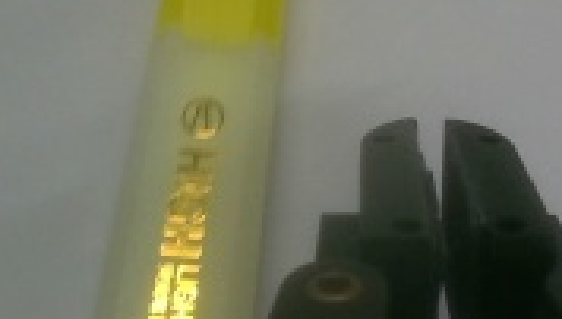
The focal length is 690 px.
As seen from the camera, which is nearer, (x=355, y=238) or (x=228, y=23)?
(x=355, y=238)

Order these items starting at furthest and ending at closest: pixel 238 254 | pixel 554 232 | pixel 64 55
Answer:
pixel 64 55 > pixel 238 254 > pixel 554 232

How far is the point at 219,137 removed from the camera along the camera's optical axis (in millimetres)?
132

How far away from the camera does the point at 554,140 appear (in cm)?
14.5

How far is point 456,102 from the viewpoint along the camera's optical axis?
147 mm

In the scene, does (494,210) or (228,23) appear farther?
(228,23)

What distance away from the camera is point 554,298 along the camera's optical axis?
6.7 cm

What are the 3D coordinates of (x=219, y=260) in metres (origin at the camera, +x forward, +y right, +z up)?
(0.125, -0.010, -0.018)

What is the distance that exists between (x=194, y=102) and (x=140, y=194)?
0.066 ft

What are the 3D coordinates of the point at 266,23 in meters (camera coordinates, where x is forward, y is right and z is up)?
(0.140, -0.003, 0.028)

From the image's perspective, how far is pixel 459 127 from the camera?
9.7cm

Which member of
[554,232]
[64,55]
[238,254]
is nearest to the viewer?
[554,232]

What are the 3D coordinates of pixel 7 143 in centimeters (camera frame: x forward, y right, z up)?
(13.9, -5.2, 0.3)

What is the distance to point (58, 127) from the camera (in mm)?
141

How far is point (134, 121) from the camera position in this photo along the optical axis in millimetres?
141

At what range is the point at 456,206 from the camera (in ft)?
0.28

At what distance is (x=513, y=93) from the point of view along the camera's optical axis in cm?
14.8

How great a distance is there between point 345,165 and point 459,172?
0.175 ft

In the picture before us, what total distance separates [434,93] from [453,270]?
0.07 metres

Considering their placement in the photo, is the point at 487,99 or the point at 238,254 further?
the point at 487,99

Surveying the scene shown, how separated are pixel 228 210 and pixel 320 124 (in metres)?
0.03

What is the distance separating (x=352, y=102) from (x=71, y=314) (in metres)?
0.07

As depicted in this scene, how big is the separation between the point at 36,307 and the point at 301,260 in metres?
0.05
